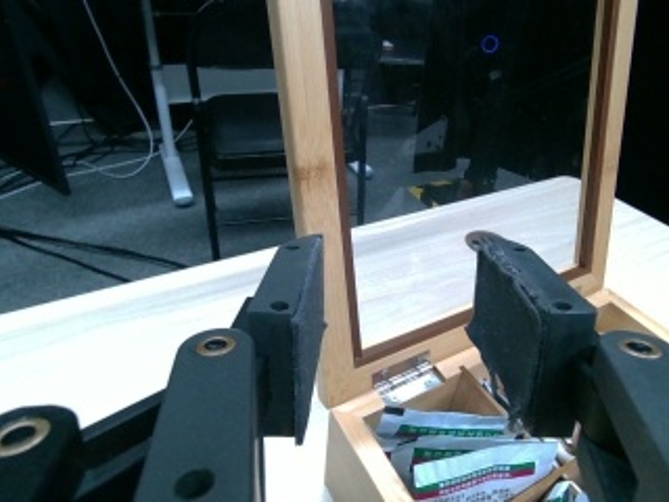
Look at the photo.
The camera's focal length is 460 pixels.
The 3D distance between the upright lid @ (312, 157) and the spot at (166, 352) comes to 22.8 cm.
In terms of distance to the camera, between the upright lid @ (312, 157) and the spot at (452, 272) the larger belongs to the spot at (452, 272).
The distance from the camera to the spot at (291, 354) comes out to 7.7 cm.
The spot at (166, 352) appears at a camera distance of 35.0 cm.
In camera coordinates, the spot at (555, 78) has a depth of 25.3 cm.
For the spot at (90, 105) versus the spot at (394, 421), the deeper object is the spot at (90, 105).
